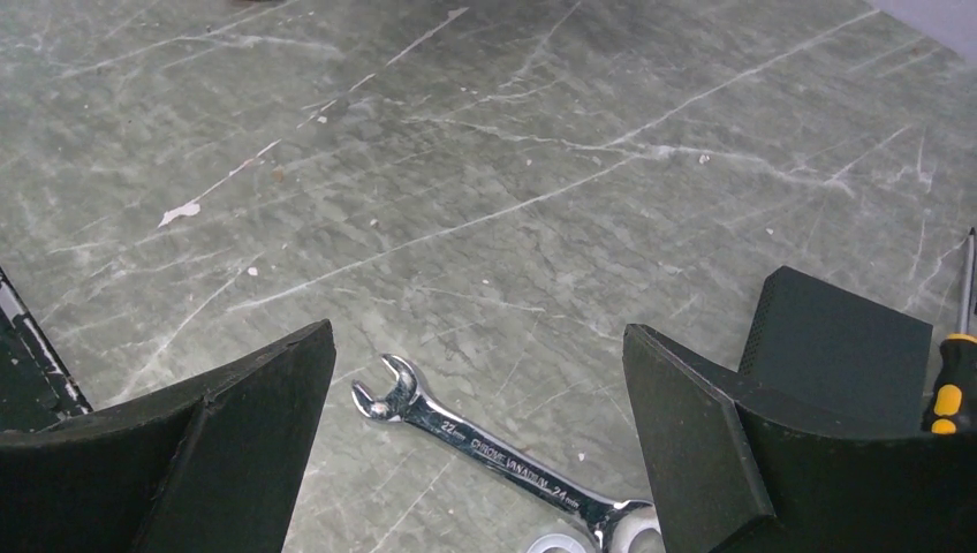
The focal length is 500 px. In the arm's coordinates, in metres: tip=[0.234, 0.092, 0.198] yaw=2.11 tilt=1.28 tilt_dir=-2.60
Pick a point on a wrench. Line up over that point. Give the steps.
Wrench: pixel (495, 442)
Spot straight below the gripper: (491, 419)
Gap right in the image ≈ 0.003 m
Gap up in the image ≈ -0.015 m
Image right, in the arm's axes = (cos(yaw), sin(yaw)) = (cos(2.11), sin(2.11)) = (-0.513, 0.858)
Image up, in the arm's axes = (-sin(yaw), cos(yaw)) = (-0.858, -0.513)
Move = gap right × image right + gap up × image up = 0.003 × (-0.513, 0.858) + (-0.015) × (-0.858, -0.513) = (0.011, 0.010) m
Target = tip + move = (0.234, 0.092) + (0.011, 0.010) = (0.245, 0.102) m
Length of the move = √(0.011² + 0.010²) = 0.015 m
Lined up to begin with (within 0.02 m)? 0.015 < 0.02, so yes
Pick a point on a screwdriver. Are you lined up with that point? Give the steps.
Screwdriver: pixel (948, 401)
Spot straight below the gripper: (491, 419)
Gap right in the image ≈ 0.284 m
Gap up in the image ≈ 0.009 m
Image right, in the arm's axes = (cos(yaw), sin(yaw)) = (cos(2.11), sin(2.11)) = (-0.513, 0.858)
Image up, in the arm's axes = (-sin(yaw), cos(yaw)) = (-0.858, -0.513)
Move = gap right × image right + gap up × image up = 0.284 × (-0.513, 0.858) + 0.009 × (-0.858, -0.513) = (-0.153, 0.239) m
Target = tip + move = (0.234, 0.092) + (-0.153, 0.239) = (0.081, 0.331) m
Length of the move = √((-0.153)² + 0.239²) = 0.284 m
Lined up (within 0.02 m)? 0.284 ≥ 0.02, so no
